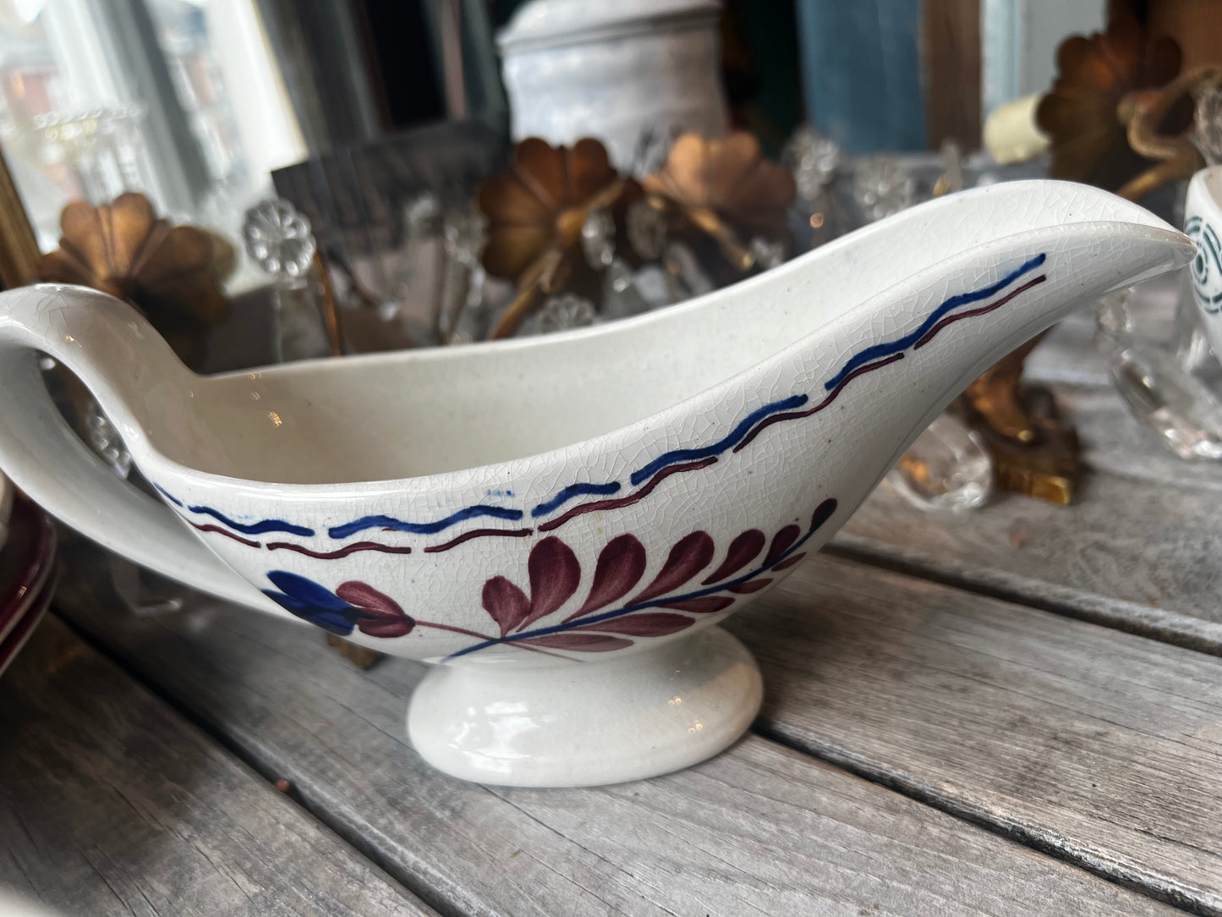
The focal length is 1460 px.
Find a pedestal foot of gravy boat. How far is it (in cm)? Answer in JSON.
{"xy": [588, 713], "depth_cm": 26.6}
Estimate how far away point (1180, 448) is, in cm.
33.5
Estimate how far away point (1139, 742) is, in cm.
25.0
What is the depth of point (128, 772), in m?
0.283
